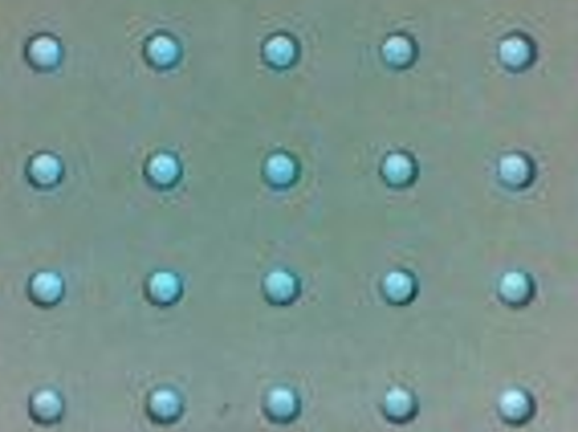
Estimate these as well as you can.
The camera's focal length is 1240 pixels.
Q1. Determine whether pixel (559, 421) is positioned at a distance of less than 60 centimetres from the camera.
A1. yes

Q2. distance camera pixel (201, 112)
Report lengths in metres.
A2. ~0.266 metres

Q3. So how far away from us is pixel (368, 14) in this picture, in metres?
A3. ~0.266 metres

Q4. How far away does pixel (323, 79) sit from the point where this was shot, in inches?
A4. ~10.5 inches

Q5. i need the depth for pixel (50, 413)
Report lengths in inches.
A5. ~10.6 inches

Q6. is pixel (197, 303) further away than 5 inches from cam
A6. yes

